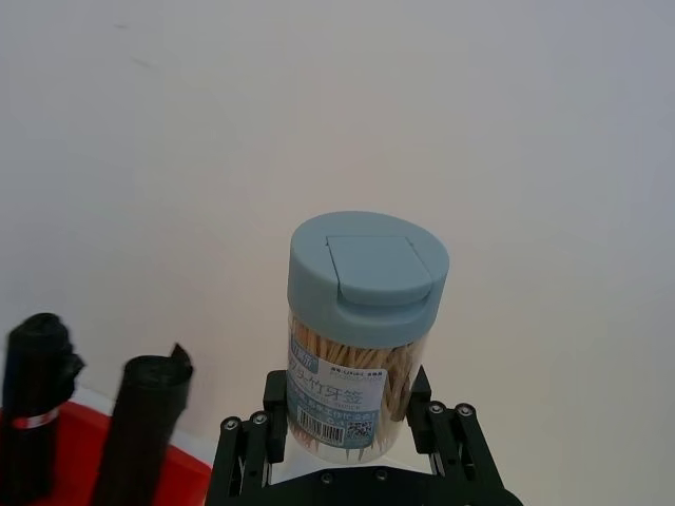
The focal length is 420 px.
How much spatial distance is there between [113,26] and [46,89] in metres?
0.09

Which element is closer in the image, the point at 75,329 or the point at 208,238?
the point at 208,238

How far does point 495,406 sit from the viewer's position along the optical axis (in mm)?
398

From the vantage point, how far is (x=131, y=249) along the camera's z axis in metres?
0.42

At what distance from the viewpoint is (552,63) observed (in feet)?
1.04

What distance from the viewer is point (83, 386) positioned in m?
0.46

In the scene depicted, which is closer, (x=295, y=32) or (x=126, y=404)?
(x=126, y=404)

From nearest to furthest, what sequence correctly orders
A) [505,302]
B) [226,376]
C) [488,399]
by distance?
1. [505,302]
2. [488,399]
3. [226,376]

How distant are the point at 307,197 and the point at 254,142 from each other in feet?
0.22

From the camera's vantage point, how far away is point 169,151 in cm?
38.8

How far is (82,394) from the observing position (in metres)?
0.46

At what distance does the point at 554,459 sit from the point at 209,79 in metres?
0.48

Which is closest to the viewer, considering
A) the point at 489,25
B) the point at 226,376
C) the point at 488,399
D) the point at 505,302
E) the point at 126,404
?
the point at 126,404

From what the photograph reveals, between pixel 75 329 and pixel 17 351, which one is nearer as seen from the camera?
pixel 17 351

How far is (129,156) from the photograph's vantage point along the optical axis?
39.6 cm

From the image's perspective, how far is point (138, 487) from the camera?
0.31 m

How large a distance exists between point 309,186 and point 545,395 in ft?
0.96

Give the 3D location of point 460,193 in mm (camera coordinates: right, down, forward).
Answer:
(107, -51, 353)

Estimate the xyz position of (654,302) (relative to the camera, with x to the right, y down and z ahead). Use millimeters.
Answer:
(270, 41, 348)

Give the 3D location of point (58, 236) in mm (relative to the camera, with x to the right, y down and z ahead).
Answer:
(-288, -18, 429)

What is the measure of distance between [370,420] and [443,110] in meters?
0.28

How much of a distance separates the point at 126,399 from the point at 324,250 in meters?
0.24

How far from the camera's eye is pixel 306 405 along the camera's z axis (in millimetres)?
133
